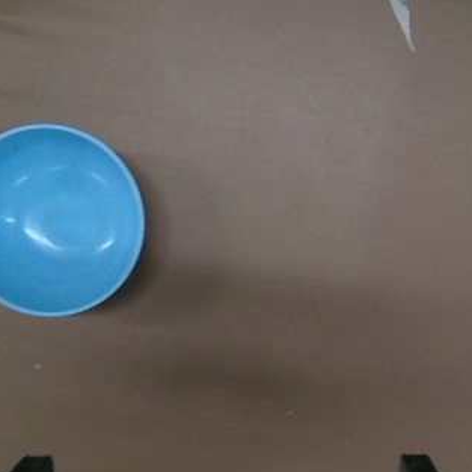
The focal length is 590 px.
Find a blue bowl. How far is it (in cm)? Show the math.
Pixel: (47, 205)
Edges: (47, 124), (47, 315)
Size in the image = 315 - 124 = 191 px
True size ≈ 13.6 cm
Depth = focal length × true size / size in the image = 590 × 13.6 / 191 = 42.0 cm
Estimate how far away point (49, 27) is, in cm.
44.3
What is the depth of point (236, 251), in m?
0.463
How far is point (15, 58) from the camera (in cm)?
44.5
